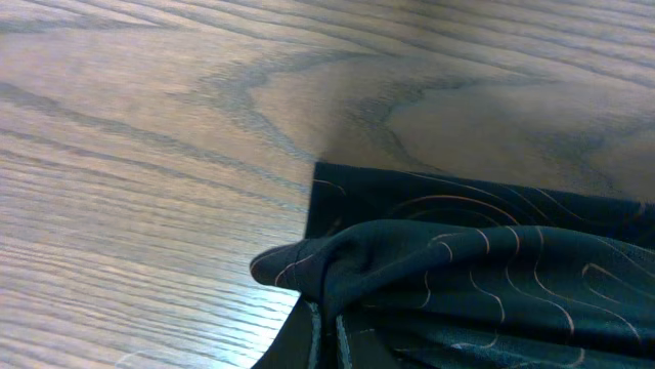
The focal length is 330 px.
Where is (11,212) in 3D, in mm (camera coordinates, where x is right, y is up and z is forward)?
(-205, -18, 212)

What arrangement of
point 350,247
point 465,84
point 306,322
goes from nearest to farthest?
point 306,322, point 350,247, point 465,84

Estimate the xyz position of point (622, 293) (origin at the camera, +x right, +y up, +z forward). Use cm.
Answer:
(14.8, -5.5, 16.6)

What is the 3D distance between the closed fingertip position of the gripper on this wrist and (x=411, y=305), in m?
0.093

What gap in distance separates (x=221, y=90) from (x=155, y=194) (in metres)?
0.076

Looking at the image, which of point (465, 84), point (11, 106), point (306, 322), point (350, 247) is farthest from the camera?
point (11, 106)

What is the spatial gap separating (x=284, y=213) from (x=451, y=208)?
0.096m

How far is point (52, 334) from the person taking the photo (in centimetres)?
20.8

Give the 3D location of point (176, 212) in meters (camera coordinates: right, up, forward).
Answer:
(-0.094, -0.017, 0.203)

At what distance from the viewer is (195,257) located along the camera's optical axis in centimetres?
20.2

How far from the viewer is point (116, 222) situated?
0.676 feet

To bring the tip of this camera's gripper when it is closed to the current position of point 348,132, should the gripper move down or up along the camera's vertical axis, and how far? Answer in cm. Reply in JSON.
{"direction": "up", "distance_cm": 6.4}

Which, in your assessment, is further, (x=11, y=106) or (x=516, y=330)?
(x=11, y=106)

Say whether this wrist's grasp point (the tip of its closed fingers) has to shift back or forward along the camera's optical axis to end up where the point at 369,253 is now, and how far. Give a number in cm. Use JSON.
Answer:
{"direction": "forward", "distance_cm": 7.5}

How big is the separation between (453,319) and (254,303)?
0.113m

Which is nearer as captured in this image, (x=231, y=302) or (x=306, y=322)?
(x=306, y=322)

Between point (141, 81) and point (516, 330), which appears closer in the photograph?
point (516, 330)

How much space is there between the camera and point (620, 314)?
0.545 ft

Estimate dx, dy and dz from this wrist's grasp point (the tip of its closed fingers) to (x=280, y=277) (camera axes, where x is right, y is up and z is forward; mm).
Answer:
(-26, -17, 88)

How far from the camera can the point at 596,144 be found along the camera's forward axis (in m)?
0.184

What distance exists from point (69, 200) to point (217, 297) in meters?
0.114

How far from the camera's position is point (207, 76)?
20.3 centimetres

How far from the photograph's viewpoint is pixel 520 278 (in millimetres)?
170

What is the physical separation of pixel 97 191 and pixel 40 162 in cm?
4.4

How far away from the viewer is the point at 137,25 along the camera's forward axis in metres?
0.207

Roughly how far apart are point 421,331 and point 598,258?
0.317 feet

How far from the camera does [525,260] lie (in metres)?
0.169
